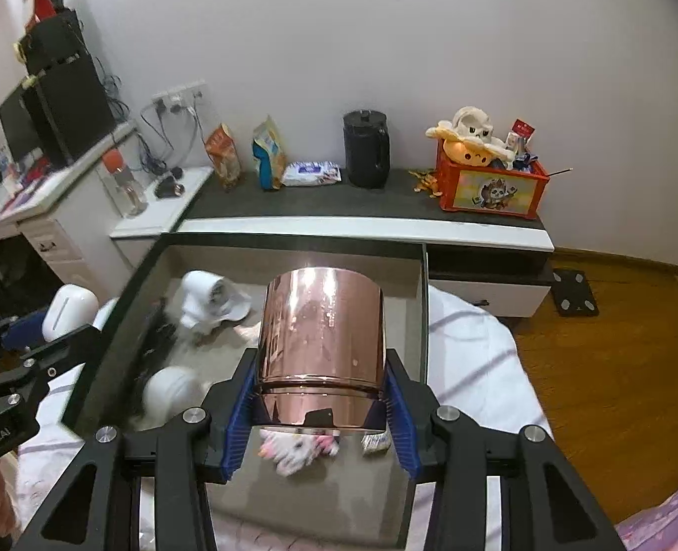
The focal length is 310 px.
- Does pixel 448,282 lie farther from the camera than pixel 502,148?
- Yes.
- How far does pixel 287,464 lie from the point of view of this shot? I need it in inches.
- ~7.0 in.
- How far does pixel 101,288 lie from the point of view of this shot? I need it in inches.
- ~34.7 in.
